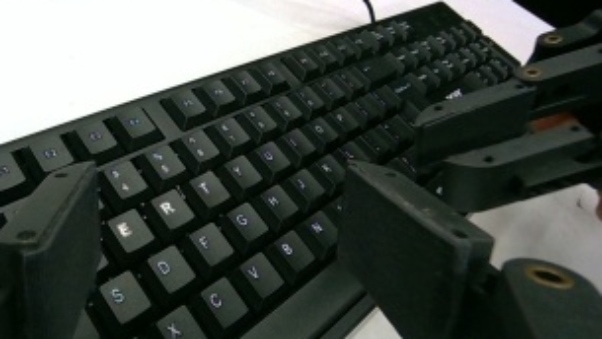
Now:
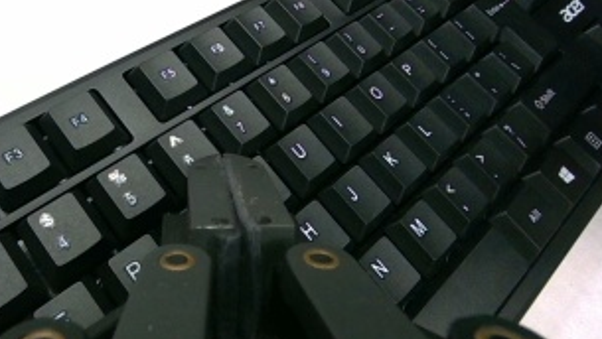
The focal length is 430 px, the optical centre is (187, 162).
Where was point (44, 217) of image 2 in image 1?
[114, 172]
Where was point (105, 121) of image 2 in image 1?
[149, 124]
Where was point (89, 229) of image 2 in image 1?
[140, 182]
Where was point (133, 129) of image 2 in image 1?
[165, 132]
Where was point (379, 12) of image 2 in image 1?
[323, 83]
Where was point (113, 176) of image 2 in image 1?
[155, 155]
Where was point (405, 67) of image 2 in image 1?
[339, 117]
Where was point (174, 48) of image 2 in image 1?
[192, 89]
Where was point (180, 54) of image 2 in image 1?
[195, 92]
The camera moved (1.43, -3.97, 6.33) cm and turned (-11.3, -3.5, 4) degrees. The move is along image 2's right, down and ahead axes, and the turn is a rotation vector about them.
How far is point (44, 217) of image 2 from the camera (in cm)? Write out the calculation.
Match in image 1: (114, 172)
Lens distortion: small
Without the rotation = (114, 172) rotated by (11.3, 3.5, -4) degrees = (138, 91)
Parallax in y = 91 − 217 = -126 px
Pixels from centre = 91 − 162 = -71 px
Depth = (focal length × move down − pixels from centre × move ahead) / parallax = (430 × (-3.97) − (-71) × 6.33) / (-126) = (-1707.1 − (-449.43)) / (-126) = -1257.67 / (-126) = 10.0 cm
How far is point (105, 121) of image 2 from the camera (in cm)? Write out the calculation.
Match in image 1: (149, 124)
Lens distortion: small
Without the rotation = (149, 124) rotated by (11.3, 3.5, -4) degrees = (169, 38)
Parallax in y = 38 − 121 = -83 px
Pixels from centre = 38 − 162 = -124 px
Depth = (focal length × move down − pixels from centre × move ahead) / parallax = (430 × (-3.97) − (-124) × 6.33) / (-83) = (-1707.1 − (-784.92)) / (-83) = -922.18 / (-83) = 11.1 cm
